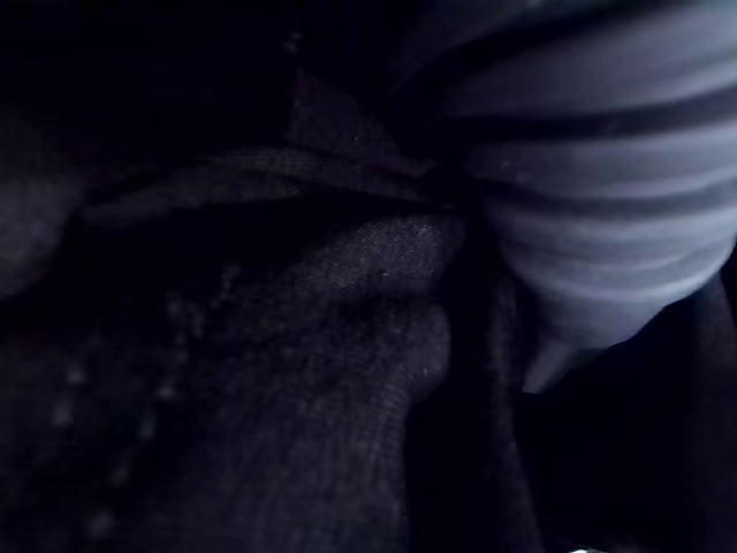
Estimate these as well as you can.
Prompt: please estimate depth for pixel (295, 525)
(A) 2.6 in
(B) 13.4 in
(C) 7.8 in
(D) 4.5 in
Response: (A) 2.6 in

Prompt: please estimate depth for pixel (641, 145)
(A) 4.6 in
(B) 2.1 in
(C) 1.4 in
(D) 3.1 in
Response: (D) 3.1 in

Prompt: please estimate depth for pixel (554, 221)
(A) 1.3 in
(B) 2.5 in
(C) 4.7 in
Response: (B) 2.5 in

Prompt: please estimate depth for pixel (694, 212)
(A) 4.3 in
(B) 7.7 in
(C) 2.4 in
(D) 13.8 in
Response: (C) 2.4 in

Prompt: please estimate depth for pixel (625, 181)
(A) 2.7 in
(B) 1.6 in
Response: (A) 2.7 in

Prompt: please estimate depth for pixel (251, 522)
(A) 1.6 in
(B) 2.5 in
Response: (B) 2.5 in

